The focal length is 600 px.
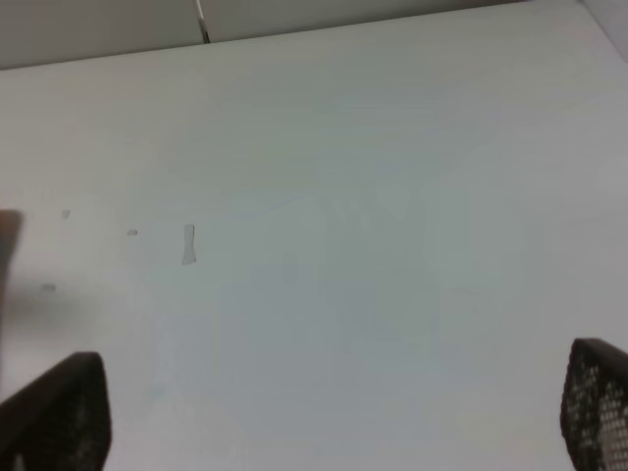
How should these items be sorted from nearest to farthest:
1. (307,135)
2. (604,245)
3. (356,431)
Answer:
1. (356,431)
2. (604,245)
3. (307,135)

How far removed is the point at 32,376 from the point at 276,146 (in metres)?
0.274

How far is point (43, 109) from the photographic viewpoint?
60.3 cm

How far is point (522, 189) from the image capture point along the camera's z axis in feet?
1.633

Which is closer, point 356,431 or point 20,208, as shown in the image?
point 356,431

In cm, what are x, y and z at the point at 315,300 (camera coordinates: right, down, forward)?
(-0.1, 4.8, 44.1)

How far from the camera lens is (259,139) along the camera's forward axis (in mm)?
557

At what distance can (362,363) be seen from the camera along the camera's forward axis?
1.332 ft

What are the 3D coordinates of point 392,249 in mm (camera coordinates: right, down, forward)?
(60, 11, 466)

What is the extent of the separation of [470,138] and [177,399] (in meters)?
0.334

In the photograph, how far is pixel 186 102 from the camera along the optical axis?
1.961 feet

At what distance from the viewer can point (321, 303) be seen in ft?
1.439

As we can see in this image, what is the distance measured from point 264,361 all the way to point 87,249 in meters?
0.181

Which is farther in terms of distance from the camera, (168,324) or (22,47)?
(22,47)

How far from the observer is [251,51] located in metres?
0.646

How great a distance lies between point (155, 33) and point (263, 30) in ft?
0.375

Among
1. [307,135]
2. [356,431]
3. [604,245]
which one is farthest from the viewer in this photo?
[307,135]

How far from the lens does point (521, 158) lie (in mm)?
521

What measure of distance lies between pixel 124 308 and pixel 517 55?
1.487 feet

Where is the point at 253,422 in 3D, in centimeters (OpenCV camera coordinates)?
(-4.0, 11.9, 38.5)

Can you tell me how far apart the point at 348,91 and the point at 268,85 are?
82 millimetres

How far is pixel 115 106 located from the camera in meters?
0.600
